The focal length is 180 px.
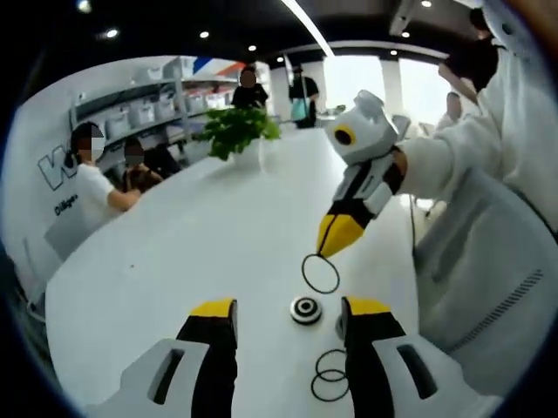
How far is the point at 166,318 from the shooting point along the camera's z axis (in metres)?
0.223

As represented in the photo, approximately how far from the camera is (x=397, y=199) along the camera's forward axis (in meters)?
0.432

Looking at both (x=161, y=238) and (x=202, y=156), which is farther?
(x=202, y=156)

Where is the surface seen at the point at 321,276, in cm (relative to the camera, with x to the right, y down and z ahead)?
(5.8, 10.2, 27.8)

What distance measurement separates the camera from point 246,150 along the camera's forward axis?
0.766m

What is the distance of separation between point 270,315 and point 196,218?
1.235 feet

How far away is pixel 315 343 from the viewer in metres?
0.186

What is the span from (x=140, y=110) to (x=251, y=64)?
10.763ft

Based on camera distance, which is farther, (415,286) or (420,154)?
(415,286)

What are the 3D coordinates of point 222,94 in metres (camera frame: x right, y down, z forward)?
(-1.022, -1.953, 2.489)

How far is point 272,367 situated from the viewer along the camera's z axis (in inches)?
6.45

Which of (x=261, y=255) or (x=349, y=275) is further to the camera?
(x=261, y=255)

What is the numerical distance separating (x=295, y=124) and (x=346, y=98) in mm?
3291

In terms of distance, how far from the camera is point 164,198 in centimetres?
68.2

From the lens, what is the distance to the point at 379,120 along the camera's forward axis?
0.555ft

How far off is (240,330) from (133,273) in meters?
0.312

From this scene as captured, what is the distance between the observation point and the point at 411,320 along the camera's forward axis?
0.578 feet
